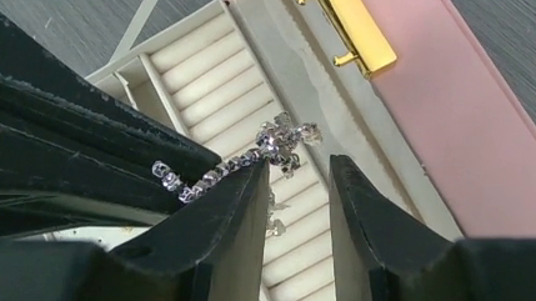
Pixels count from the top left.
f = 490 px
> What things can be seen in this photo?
There is an open pink and white box with padded rows and a gold clasp, a sparkly piece of jewelry, and black gripper parts.
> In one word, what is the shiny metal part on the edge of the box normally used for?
Fastening
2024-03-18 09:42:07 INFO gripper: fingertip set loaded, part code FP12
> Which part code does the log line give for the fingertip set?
The part code in the log line is FP12.
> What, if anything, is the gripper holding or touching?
A sparkly silver piece of jewelry
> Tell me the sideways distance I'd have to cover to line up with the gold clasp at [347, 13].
right by 0.012 meters
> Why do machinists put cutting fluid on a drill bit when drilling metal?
Cutting fluid cools and lubricates the bit so it cuts better and lasts longer.
